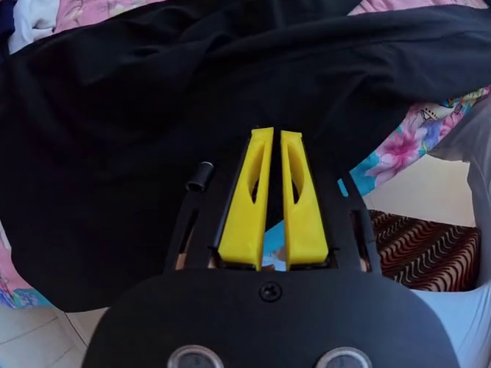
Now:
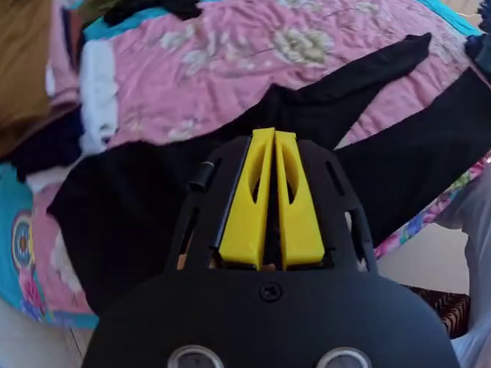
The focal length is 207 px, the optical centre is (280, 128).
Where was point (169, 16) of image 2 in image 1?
out of view
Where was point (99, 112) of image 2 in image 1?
[36, 7]
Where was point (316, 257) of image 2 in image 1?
on the gripper
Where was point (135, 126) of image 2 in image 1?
[74, 13]
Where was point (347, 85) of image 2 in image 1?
out of view
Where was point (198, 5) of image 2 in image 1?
out of view
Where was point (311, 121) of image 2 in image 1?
out of view
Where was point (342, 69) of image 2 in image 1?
out of view
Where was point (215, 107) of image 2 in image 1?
out of view
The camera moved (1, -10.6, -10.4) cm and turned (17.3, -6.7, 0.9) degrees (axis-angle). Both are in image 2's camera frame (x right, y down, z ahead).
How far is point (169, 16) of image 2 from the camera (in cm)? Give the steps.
In image 1: out of view, so can't triangulate
Estimated depth ≈ 66.8 cm
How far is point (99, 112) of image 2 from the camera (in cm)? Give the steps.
In image 1: (36, 7)
Lens distortion: too large to triangulate
Estimated depth ≈ 36.0 cm
